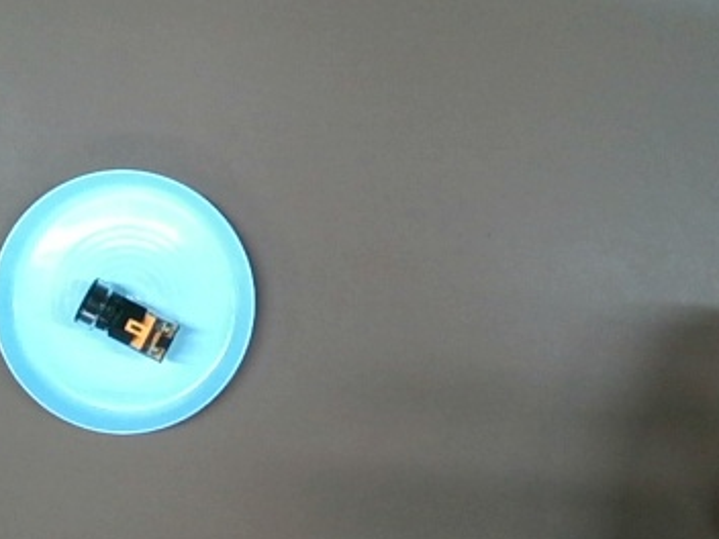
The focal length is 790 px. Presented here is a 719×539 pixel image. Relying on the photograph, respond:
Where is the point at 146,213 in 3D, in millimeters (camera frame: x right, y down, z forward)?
(-153, -40, 555)

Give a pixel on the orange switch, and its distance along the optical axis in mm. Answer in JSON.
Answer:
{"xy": [131, 323], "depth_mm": 519}

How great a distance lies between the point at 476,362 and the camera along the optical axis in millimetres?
589

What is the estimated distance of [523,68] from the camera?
599 millimetres

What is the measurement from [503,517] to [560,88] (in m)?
0.31

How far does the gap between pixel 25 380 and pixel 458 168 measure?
0.34m

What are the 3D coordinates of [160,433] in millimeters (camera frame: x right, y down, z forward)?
(-145, 120, 559)

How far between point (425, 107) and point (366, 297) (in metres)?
0.14

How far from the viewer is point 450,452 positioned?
0.58m

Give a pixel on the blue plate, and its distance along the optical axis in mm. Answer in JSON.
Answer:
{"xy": [29, 335], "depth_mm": 544}

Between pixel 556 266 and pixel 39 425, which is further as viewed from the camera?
pixel 556 266

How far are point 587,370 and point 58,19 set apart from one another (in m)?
0.46

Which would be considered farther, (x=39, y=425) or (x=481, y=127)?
(x=481, y=127)

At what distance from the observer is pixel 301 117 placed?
1.896 ft

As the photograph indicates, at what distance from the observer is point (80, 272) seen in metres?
0.55

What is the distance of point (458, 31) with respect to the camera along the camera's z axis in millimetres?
594

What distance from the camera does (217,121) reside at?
570 mm

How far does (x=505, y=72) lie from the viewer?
597 millimetres

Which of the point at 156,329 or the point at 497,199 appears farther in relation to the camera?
the point at 497,199
